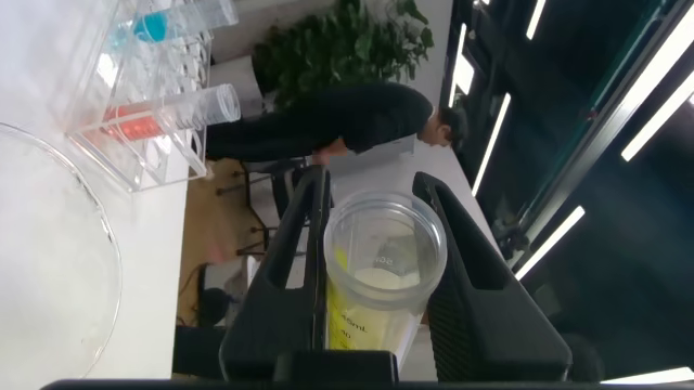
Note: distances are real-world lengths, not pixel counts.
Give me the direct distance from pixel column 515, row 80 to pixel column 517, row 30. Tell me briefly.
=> That's roughly 0.59 meters.
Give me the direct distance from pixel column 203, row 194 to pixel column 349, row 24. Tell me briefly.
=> That's roughly 1.76 meters.
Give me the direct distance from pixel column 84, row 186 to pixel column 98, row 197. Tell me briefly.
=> That's roughly 0.02 meters.
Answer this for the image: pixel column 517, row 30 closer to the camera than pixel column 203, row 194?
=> no
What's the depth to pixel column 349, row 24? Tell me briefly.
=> That's 2.82 meters.
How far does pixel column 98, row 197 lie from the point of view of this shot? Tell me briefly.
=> Pixel column 98, row 197 sits about 0.28 meters away.
